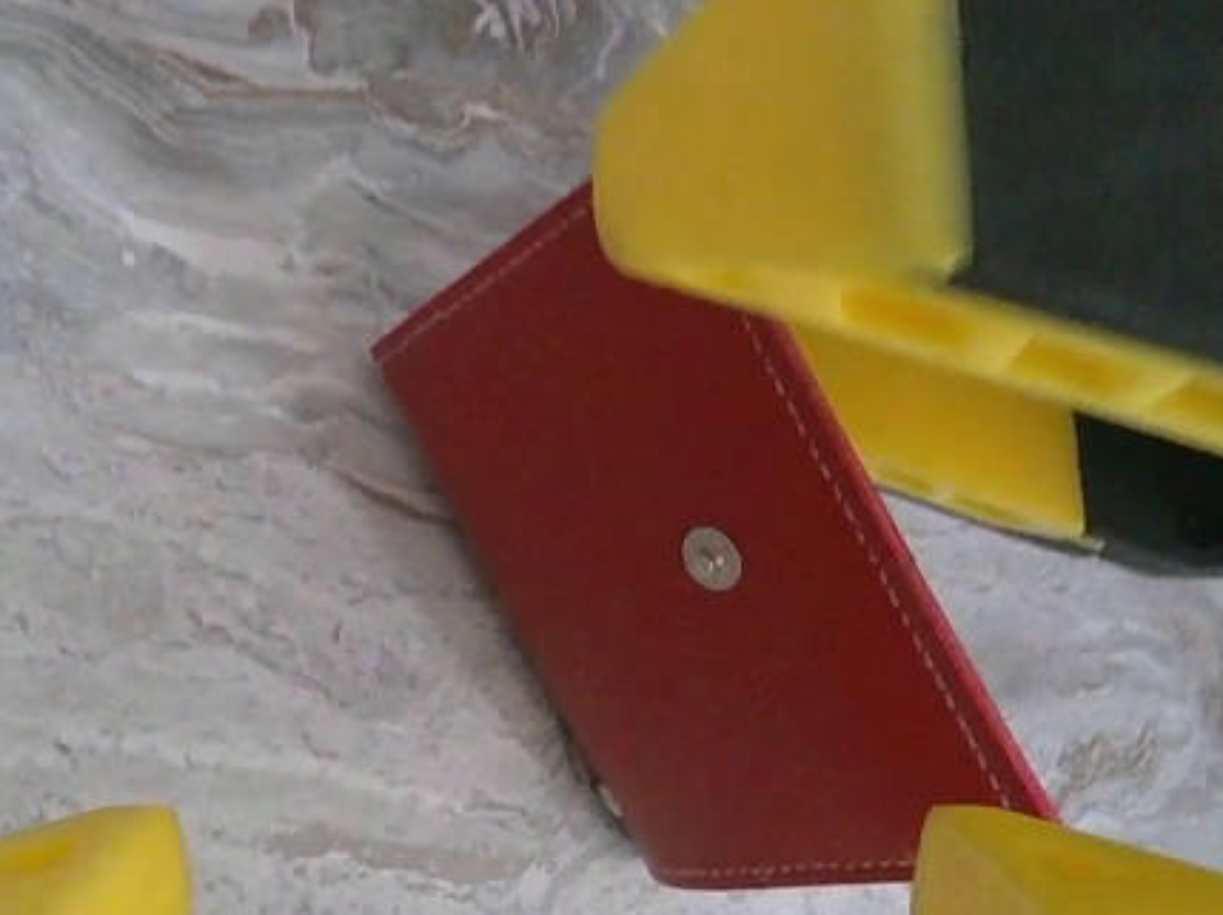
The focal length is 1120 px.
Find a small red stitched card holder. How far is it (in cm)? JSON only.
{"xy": [739, 645], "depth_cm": 15.6}
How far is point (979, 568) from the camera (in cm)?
28.9
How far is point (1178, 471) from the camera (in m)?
0.14
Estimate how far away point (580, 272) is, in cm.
15.0
